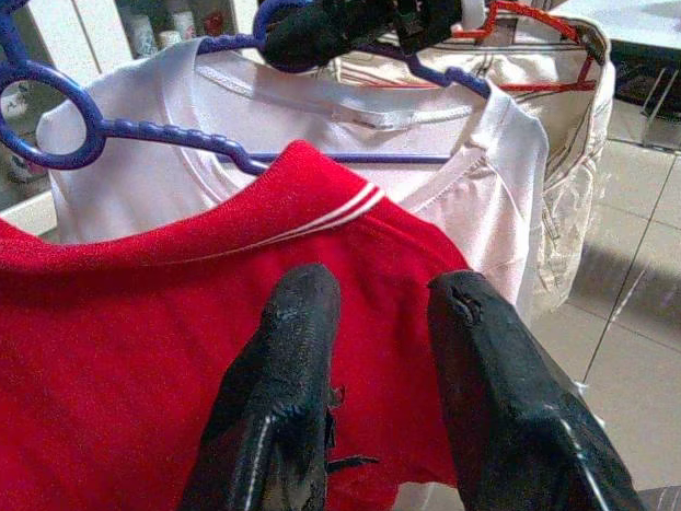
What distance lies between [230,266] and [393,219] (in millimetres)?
81

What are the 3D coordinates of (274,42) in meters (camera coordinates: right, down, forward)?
(-0.036, -0.117, 0.242)

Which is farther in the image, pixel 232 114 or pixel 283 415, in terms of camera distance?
pixel 232 114

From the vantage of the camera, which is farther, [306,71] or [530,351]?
[306,71]

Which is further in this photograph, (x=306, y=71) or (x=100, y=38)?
(x=100, y=38)

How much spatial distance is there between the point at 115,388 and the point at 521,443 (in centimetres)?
22.4

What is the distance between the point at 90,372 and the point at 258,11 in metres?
0.21

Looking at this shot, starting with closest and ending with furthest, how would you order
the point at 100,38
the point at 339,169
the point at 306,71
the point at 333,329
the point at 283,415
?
the point at 283,415
the point at 333,329
the point at 339,169
the point at 306,71
the point at 100,38

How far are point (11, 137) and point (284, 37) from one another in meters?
0.14

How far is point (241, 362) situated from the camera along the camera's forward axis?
0.07m

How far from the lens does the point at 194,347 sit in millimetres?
227

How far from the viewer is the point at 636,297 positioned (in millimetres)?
1050

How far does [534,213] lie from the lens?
31.9cm

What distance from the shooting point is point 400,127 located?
0.932ft

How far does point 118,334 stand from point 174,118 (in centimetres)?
12.8

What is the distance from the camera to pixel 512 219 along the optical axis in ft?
1.01

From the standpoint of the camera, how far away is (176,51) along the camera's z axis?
0.827 ft

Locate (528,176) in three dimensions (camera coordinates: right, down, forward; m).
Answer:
(0.128, -0.054, 0.300)

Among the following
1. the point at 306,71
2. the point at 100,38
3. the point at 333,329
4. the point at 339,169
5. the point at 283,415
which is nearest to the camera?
the point at 283,415

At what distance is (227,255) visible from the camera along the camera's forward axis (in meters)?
0.21

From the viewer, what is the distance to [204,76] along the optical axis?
0.26 metres

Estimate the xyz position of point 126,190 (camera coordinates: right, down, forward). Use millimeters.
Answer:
(-140, -42, 292)

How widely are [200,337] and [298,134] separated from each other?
0.451ft
